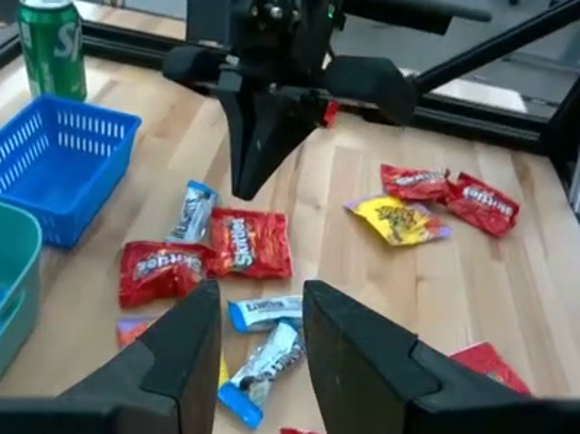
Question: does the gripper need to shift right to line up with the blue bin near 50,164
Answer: no

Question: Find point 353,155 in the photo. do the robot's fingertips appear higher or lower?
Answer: lower

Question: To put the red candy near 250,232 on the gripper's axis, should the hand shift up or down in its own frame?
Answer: down

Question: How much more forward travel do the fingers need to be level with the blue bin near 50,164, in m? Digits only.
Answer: 0.373

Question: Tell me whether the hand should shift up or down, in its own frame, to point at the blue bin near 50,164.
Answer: down

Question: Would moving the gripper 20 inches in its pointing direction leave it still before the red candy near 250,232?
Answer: no

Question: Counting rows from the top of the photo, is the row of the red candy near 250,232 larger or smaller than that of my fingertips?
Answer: smaller

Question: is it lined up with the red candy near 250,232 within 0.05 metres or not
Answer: no

